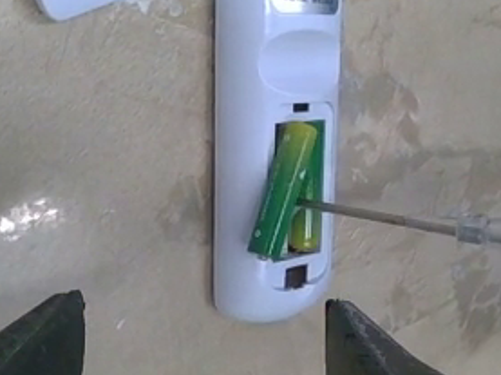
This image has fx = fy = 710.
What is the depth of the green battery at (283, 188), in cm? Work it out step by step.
Actual size ≈ 4.4 cm
Edges: (265, 258), (300, 123)
Apparent size = √((300 − 265)² + (258 − 123)²) = 139 px
Distance from the camera = focal length × actual size / apparent size = 710 × 4.4 / 139 = 22.5 cm
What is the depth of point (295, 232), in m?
0.233
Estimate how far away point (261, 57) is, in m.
0.214
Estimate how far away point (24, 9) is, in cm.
18.5
